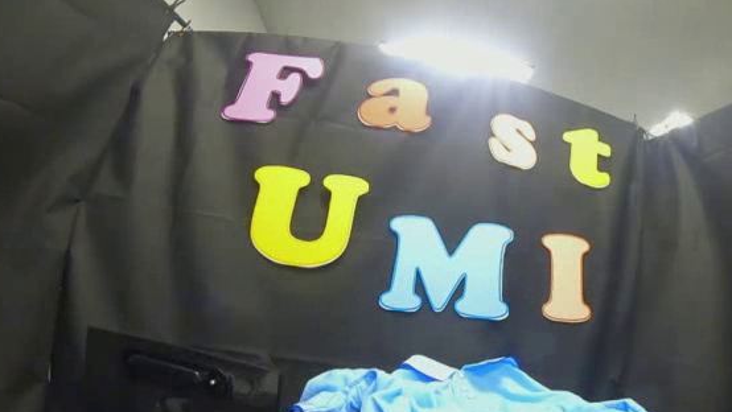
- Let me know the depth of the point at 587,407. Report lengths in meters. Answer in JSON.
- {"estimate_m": 0.38}
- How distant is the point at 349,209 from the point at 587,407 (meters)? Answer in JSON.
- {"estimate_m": 0.92}
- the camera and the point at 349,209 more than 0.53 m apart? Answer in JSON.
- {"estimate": true}
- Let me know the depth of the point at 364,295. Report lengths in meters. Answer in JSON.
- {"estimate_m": 1.12}
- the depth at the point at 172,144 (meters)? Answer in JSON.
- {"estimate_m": 1.19}
